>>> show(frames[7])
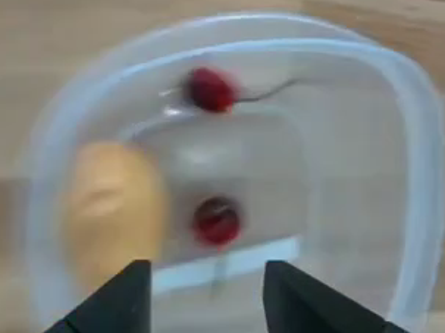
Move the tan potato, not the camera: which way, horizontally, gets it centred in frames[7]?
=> Right
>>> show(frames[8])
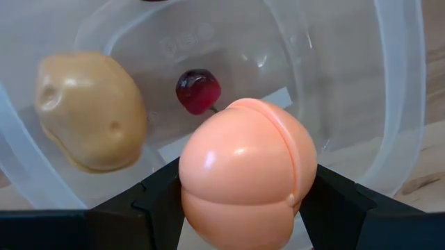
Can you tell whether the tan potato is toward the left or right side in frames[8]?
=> Left
